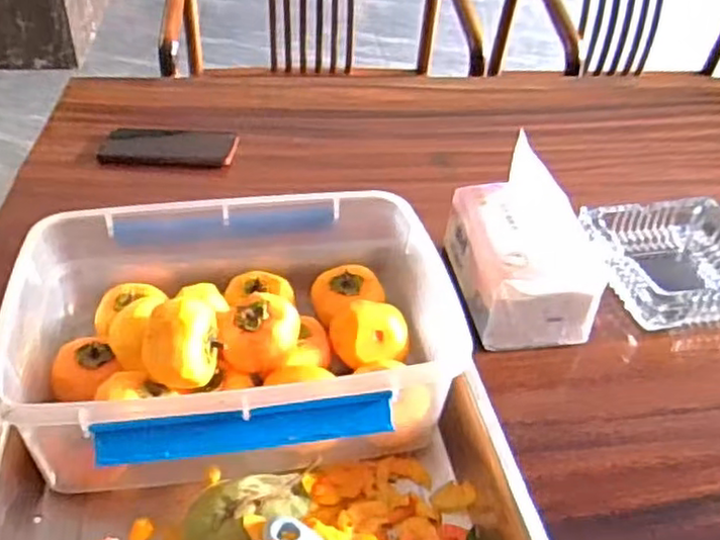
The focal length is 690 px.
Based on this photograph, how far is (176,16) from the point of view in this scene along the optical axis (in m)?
1.28

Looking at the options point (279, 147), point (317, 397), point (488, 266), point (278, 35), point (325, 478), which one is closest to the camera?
point (317, 397)

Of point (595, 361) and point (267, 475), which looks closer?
point (267, 475)

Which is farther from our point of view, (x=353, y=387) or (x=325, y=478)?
(x=325, y=478)

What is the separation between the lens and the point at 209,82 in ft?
3.33

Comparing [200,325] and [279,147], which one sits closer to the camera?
[200,325]

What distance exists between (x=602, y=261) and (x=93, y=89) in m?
0.71

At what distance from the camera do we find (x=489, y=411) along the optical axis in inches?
19.19

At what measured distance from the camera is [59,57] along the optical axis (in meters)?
2.59

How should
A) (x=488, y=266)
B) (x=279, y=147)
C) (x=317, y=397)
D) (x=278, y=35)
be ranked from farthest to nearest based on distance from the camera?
(x=278, y=35)
(x=279, y=147)
(x=488, y=266)
(x=317, y=397)

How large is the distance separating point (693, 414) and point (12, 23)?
2675 millimetres

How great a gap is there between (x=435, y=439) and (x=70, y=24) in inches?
100.84

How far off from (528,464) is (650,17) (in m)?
1.57

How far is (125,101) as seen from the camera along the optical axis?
923mm

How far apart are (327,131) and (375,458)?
543 millimetres

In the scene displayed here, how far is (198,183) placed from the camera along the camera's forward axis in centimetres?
79.3

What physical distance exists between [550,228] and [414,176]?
296mm

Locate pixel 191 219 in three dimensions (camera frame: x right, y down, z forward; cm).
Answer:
(-14.2, -4.2, 57.4)

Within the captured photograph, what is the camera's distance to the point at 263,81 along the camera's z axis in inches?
41.71

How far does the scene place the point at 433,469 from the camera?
0.51 metres

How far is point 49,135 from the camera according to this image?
2.787 ft

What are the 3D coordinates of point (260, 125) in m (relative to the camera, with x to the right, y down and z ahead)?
(-0.134, -0.193, 0.916)

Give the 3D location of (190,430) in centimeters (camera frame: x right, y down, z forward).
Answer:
(-10.4, 9.8, 41.7)
